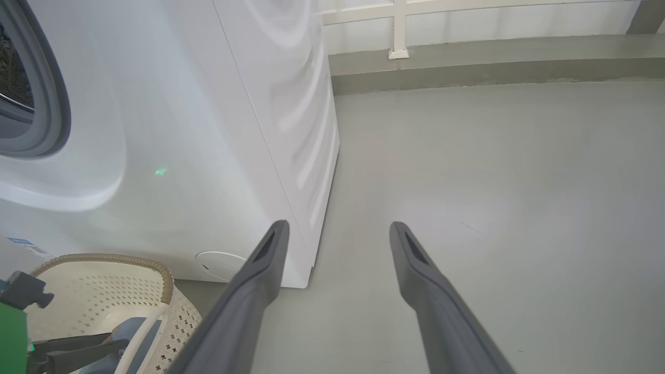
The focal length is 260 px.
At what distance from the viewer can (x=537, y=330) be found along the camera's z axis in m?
0.298

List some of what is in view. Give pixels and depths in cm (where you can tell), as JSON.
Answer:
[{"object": "dark perforated drum", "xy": [13, 67]}, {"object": "grey-blue seal ring", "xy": [47, 104]}, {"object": "blue label sticker", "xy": [22, 242]}, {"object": "round cover", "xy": [218, 262], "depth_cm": 32.9}]

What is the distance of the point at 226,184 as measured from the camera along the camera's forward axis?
220mm

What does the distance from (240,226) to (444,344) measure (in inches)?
9.33

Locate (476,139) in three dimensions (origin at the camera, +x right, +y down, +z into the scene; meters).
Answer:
(0.321, -0.105, 0.568)

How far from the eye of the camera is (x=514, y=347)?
0.290 metres

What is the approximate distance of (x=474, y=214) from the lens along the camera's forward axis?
432 mm

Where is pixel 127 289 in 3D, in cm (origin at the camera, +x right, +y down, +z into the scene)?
(-30.5, 15.3, 36.7)

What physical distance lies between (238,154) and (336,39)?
2.571 ft

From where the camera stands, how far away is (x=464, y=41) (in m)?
0.835

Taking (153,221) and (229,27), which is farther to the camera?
(153,221)

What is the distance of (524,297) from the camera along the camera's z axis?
327 millimetres

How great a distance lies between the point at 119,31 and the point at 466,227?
0.468m

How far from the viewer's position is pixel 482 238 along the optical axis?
0.398 meters

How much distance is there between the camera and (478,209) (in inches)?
17.25

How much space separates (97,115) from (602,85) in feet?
3.391

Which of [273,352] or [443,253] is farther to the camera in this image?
[443,253]

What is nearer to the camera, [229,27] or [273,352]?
[229,27]
